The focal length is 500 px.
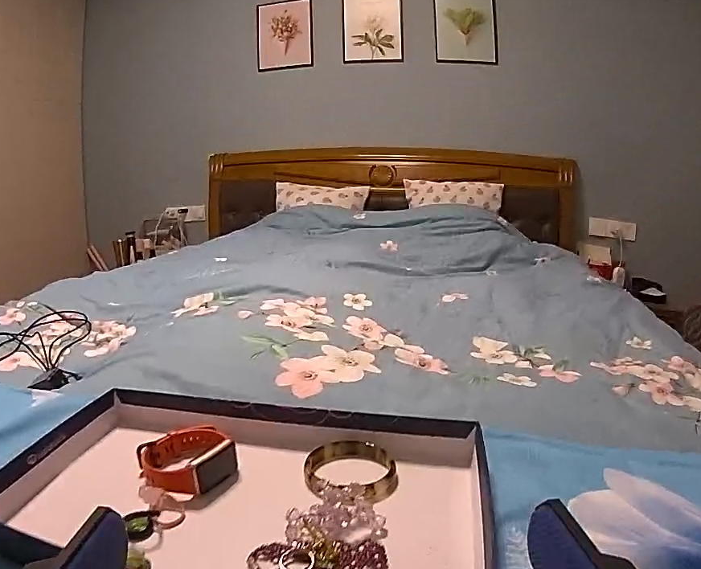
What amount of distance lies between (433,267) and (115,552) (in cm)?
158.3

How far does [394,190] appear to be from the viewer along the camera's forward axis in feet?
7.378

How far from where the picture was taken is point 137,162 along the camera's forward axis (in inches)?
104.40

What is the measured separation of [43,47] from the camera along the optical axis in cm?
224.0

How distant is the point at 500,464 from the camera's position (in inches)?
12.56

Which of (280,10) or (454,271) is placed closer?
(454,271)

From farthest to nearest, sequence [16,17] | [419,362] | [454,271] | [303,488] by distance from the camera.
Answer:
[16,17]
[454,271]
[419,362]
[303,488]

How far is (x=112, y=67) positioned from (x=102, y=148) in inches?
20.24

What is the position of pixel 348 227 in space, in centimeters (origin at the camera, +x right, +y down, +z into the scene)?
(-0.7, -23.8, 203.4)

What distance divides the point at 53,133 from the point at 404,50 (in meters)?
1.989

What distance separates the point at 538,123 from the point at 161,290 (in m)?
1.872

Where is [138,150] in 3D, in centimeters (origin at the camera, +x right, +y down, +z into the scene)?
(-120.9, -82.4, 263.6)

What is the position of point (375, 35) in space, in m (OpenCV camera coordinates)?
(0.133, -1.257, 2.256)

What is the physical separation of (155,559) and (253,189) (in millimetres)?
2323

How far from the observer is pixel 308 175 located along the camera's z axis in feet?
7.753

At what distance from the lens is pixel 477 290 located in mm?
1276

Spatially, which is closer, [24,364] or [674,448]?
[674,448]

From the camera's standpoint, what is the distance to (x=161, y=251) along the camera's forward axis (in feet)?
8.367

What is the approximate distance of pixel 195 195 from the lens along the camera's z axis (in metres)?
2.618

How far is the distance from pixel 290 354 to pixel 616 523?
0.481 metres

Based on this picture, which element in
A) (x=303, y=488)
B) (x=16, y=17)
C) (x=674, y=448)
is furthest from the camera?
(x=16, y=17)

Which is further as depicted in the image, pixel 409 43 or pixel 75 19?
pixel 75 19

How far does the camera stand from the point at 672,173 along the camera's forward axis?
2.061 meters
